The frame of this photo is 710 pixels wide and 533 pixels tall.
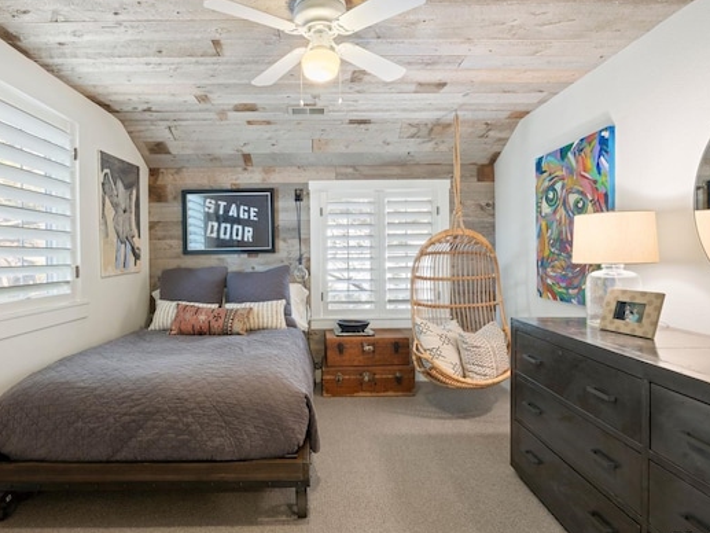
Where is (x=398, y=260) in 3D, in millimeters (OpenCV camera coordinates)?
(409, -61, 4098)

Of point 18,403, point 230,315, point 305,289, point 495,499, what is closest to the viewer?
point 18,403

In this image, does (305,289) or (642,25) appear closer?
(642,25)

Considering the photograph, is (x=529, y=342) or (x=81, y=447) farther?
(x=529, y=342)

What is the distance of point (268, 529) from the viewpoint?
1955 mm

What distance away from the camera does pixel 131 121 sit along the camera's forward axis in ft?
10.9

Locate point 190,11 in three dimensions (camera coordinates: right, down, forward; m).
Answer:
(-0.83, -1.28, 2.03)

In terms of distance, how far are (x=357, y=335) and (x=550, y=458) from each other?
1882 millimetres

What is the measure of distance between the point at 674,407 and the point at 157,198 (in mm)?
4060

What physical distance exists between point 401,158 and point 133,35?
2.50 metres

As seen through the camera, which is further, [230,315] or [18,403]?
[230,315]

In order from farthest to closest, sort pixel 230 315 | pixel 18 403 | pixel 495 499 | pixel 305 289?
pixel 305 289, pixel 230 315, pixel 495 499, pixel 18 403

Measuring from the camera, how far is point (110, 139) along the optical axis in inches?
125

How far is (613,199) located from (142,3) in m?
2.73

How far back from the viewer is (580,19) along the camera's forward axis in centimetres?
224

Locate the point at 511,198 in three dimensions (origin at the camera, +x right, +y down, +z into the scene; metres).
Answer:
(1.38, -0.61, 3.88)

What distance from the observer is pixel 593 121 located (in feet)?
8.97

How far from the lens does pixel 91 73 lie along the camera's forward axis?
8.45 feet

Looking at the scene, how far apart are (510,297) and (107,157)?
364 centimetres

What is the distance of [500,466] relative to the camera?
102 inches

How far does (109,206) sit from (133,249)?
1.76ft

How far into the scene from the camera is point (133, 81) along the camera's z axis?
273cm

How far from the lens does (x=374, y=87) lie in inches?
116
